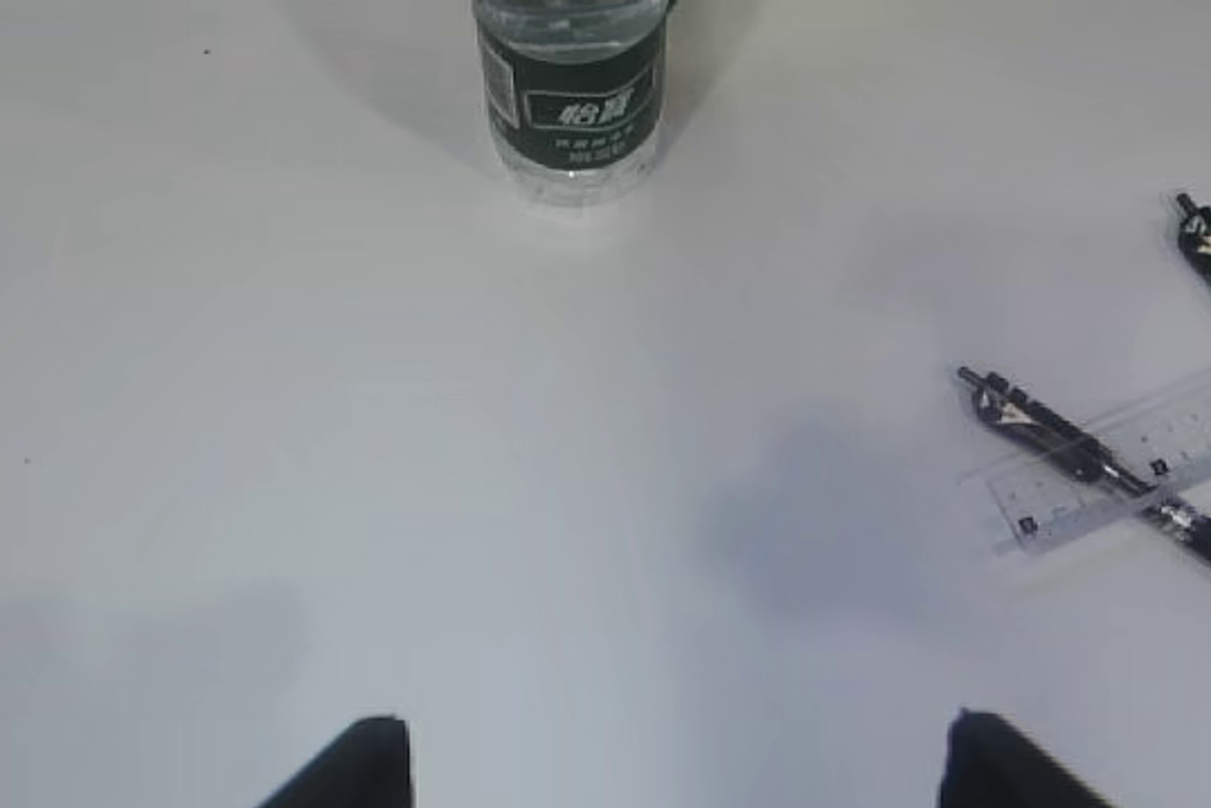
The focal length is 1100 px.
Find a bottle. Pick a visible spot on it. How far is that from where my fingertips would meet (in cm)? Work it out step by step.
Where the fingertips would meet: at (677, 793), depth ≈ 12.0 cm
Bottle: at (572, 66), depth ≈ 32.2 cm
Forward = object depth - fingertip depth = 32.2 - 12.0 = 20.2 cm
Right of the fingertips ≈ -2.7 cm
Down from the fingertips ≈ -15.8 cm
Distance = √(forward² + right² + down²) = √(20.2² + (-2.7)² + (-15.8)²) = 25.8 cm
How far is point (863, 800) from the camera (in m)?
0.343
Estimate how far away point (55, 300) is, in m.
0.377
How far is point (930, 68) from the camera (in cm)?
42.2
